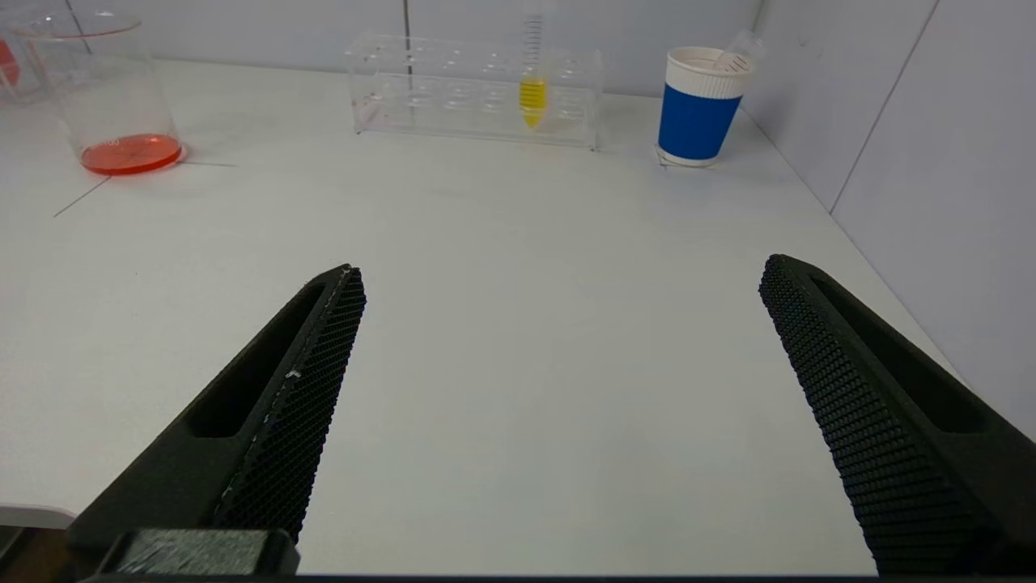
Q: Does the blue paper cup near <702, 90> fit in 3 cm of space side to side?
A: Nope.
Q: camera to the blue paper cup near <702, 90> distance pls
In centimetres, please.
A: 44.9 cm.
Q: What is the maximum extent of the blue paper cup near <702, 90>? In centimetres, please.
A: 11.0 cm.
